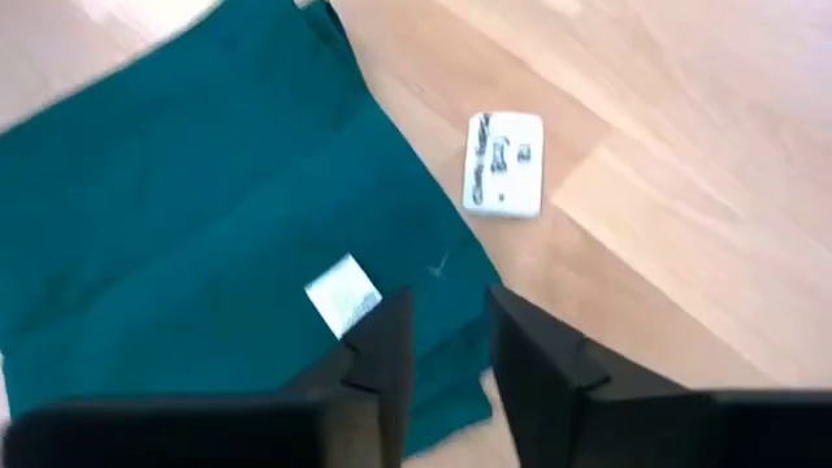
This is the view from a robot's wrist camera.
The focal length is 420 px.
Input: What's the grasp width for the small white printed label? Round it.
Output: 4 cm
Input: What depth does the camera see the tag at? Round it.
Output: 19 cm
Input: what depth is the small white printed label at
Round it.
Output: 20 cm
